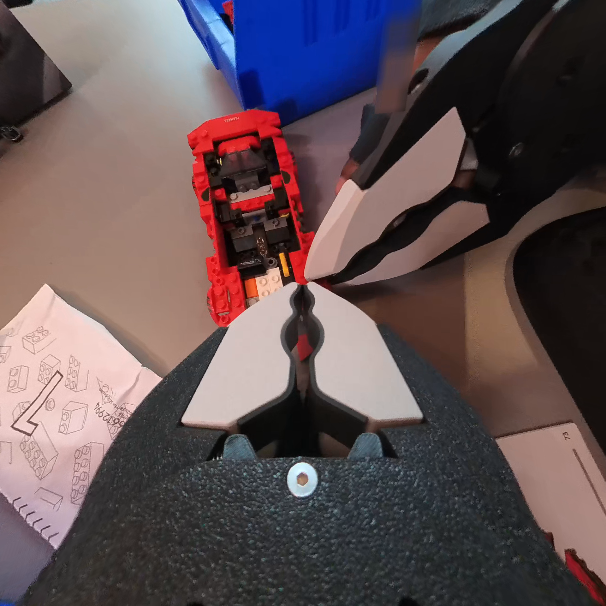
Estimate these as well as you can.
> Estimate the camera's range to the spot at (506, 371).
Approximately 143 millimetres.
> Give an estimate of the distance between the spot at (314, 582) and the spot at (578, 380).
That's roughly 170 millimetres.
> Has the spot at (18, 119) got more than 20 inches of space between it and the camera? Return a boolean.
false
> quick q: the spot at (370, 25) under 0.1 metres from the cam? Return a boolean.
false
